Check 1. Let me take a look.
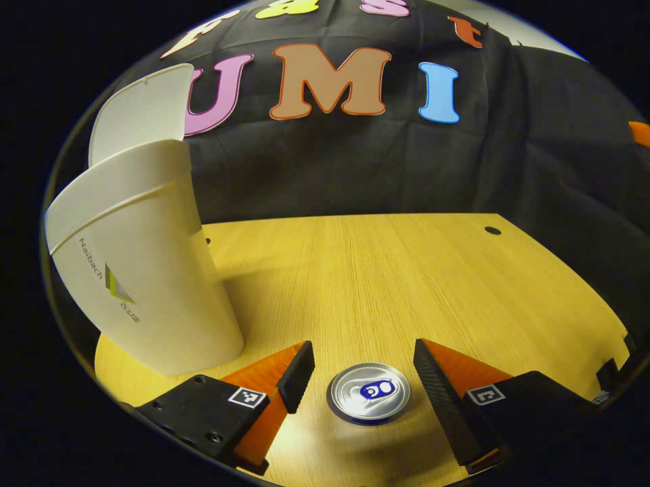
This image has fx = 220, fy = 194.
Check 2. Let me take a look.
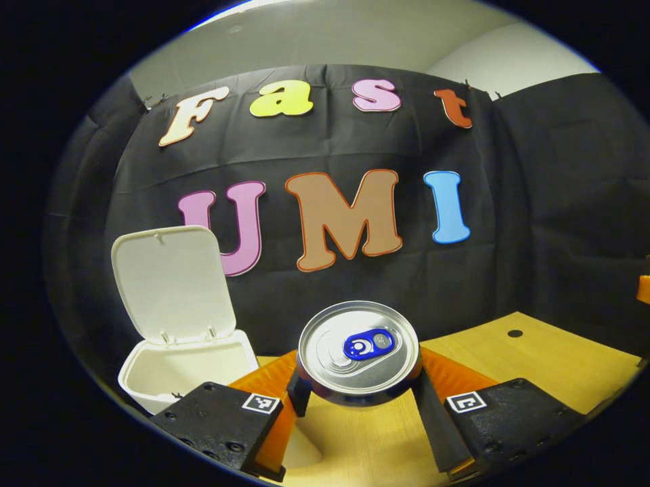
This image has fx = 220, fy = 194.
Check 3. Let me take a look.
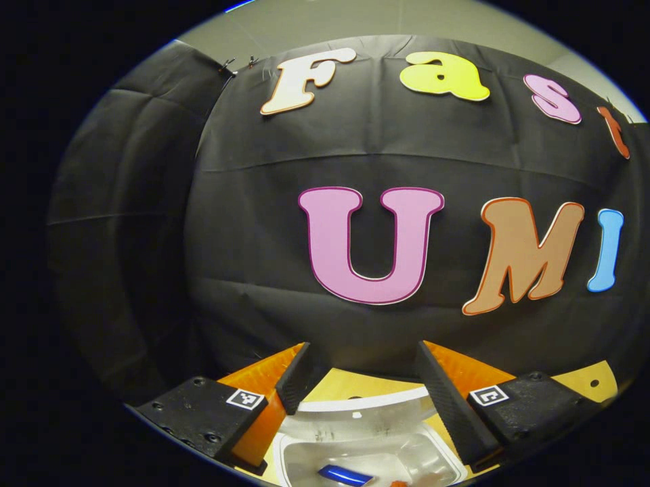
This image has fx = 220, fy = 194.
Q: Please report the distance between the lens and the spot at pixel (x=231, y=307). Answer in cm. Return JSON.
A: {"result_cm": 61}
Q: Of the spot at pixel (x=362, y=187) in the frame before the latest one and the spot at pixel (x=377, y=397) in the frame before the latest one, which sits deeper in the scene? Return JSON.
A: {"result": "spot at pixel (x=362, y=187) in the frame before the latest one"}
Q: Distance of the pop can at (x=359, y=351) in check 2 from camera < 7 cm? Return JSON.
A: {"result": false}
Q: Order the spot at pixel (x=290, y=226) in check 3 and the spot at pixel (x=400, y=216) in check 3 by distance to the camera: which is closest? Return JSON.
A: {"result": "spot at pixel (x=400, y=216) in check 3"}
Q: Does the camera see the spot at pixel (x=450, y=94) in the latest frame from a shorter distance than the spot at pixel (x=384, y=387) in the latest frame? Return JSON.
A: {"result": true}
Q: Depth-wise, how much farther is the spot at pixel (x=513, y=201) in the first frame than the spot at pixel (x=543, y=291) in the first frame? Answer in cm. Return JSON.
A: {"result_cm": 30}
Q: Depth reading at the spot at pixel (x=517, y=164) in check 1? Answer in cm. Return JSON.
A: {"result_cm": 46}
